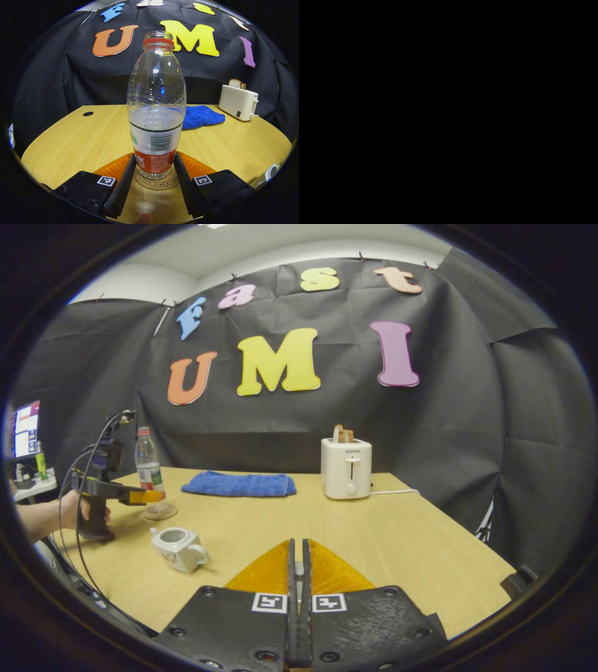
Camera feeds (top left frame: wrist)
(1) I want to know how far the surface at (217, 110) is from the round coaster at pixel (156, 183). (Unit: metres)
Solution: It's about 0.486 metres.
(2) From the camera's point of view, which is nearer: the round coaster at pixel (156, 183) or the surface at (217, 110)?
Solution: The round coaster at pixel (156, 183) is closest.
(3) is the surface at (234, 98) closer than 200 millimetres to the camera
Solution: no
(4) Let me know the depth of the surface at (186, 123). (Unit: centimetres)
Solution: 28.6 centimetres or so.
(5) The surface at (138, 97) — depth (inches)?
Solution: Roughly 3.4 inches.
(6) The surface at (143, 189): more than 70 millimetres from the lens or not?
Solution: yes
